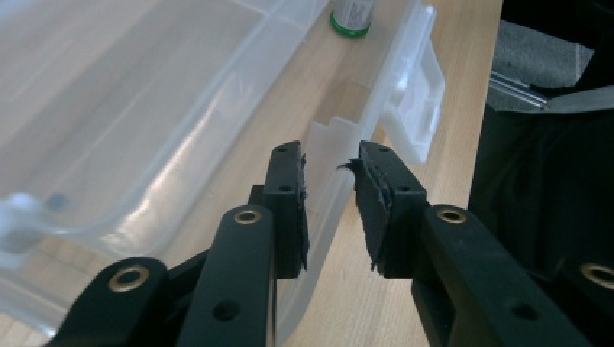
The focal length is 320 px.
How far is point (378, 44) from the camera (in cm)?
29.2
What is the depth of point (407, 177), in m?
0.083
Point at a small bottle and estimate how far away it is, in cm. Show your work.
Location: (352, 15)
Opposite edges: (330, 18), (371, 18)
Apparent span = 371 − 330 = 41 px
Real span ≈ 3.6 cm
Distance = focal length × real span ÷ apparent span = 320 × 3.6 ÷ 41 = 28.1 cm
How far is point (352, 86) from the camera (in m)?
0.265
